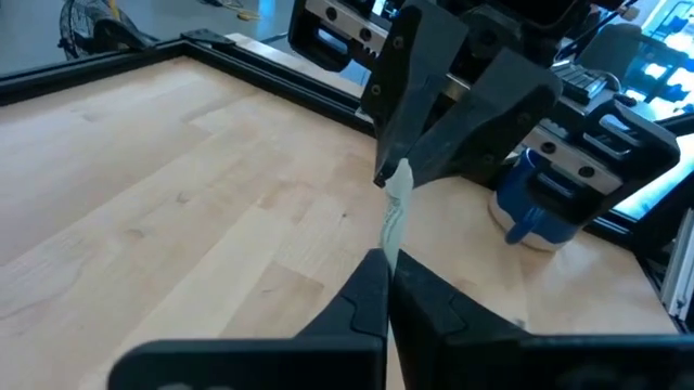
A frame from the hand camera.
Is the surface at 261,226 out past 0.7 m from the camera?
no

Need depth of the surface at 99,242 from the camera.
0.253 m

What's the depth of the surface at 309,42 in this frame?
0.192 m

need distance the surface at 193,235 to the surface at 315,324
0.251 m

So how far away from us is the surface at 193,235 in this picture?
0.283 m

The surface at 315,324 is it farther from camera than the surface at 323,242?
no

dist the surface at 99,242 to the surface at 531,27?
0.301 m

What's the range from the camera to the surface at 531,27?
0.155 m

